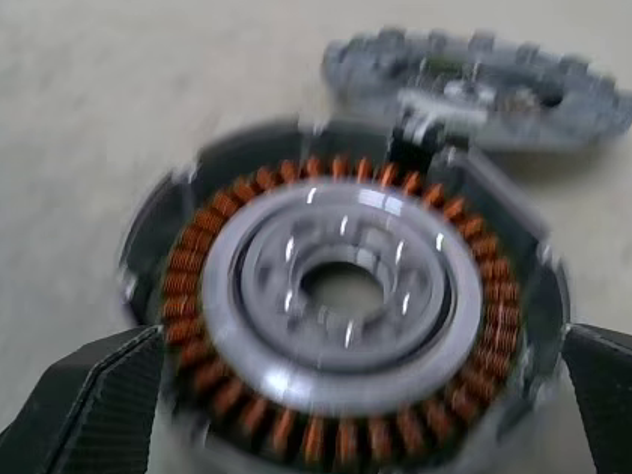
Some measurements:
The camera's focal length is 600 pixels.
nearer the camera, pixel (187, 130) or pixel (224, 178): Pixel (224, 178).
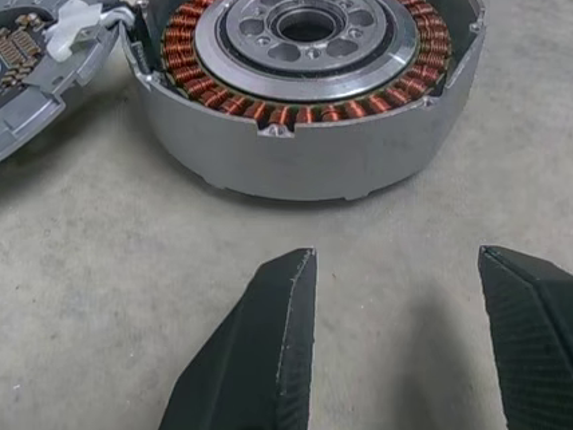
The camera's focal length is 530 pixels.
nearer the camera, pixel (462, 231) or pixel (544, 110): Pixel (462, 231).
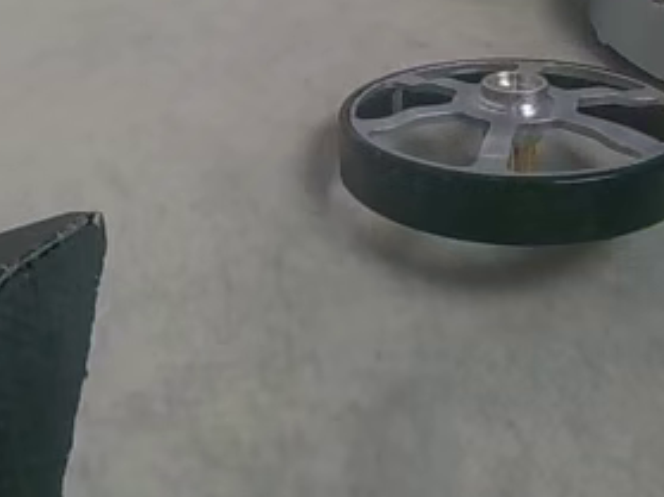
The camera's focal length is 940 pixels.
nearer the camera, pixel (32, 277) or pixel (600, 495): Pixel (32, 277).
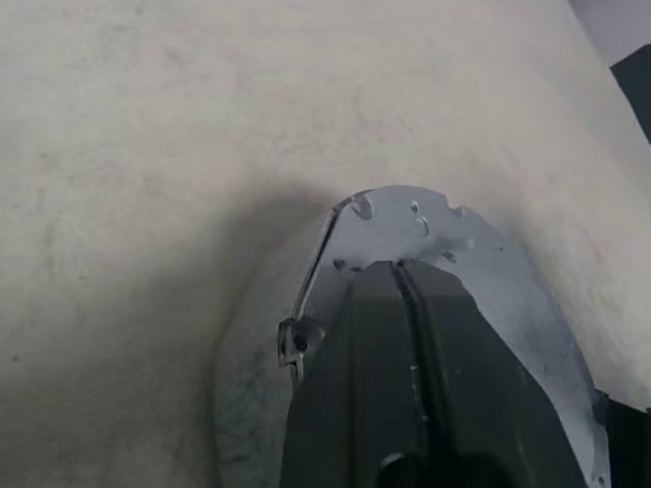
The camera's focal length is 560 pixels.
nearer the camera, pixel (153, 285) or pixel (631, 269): Pixel (153, 285).
